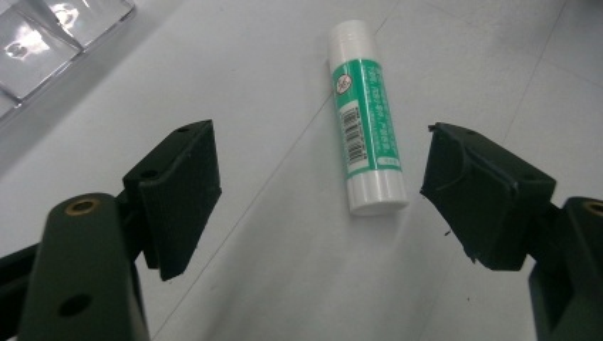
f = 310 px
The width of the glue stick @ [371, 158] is 22 mm.
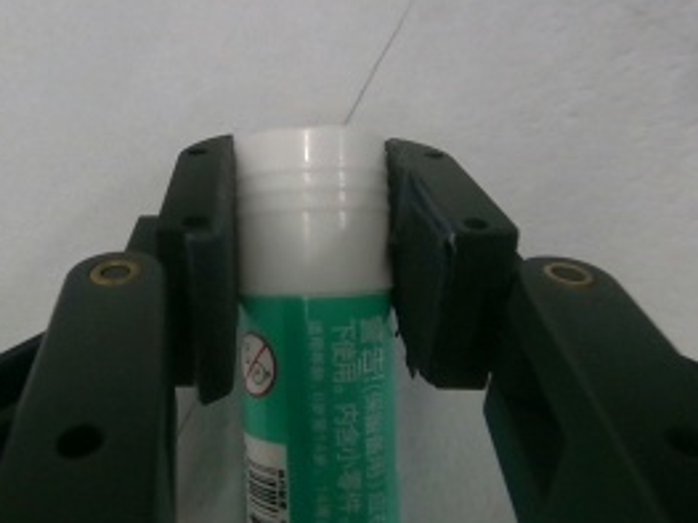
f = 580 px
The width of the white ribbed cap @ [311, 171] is 22 mm.
